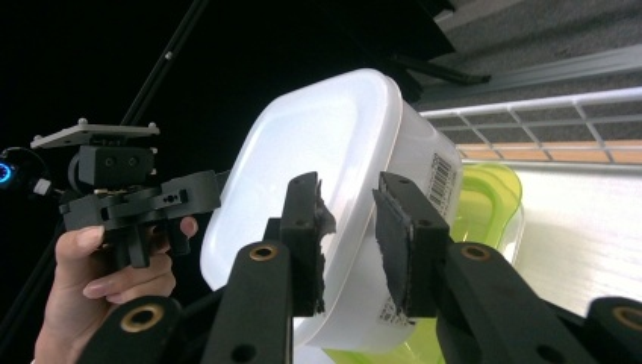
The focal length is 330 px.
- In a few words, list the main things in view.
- White lidded container, green plastic item, wire rack, hand holding a gripper
- what depth is the point @ (491, 197) at
In millimetres, please. Roughly is fine.
- Roughly 144 millimetres.
- For my depth test, please say which of the point at (342, 64) and the point at (88, 119) is the farther object.
- The point at (342, 64).
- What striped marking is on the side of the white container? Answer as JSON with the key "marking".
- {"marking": "barcode"}
- What depth does the camera see the point at (96, 231) at? In millimetres, please. Roughly is fine.
- Roughly 203 millimetres.
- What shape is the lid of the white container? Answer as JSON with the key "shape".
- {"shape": "rounded rectangle"}
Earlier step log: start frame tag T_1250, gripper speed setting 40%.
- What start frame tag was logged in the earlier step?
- The start frame tag logged was T_1250.
- Quick check: how far is the point at (342, 64) from the point @ (491, 197)? In millimetres, please. Roughly is fine.
- Roughly 1340 millimetres.
